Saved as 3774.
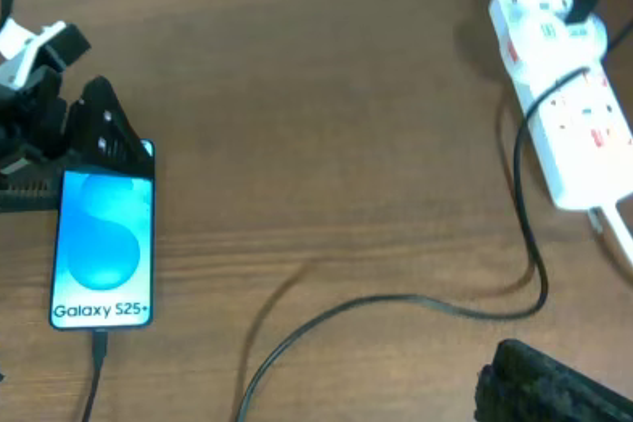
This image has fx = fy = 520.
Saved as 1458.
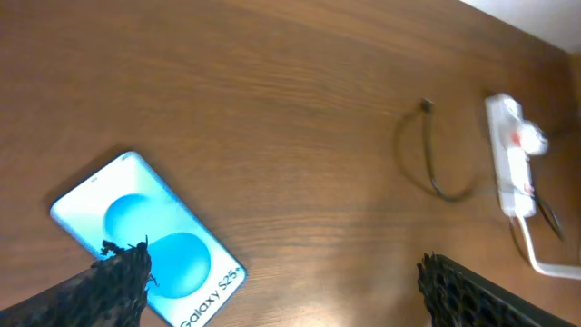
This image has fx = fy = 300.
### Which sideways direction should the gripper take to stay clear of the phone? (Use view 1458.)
right

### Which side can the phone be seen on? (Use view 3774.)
left

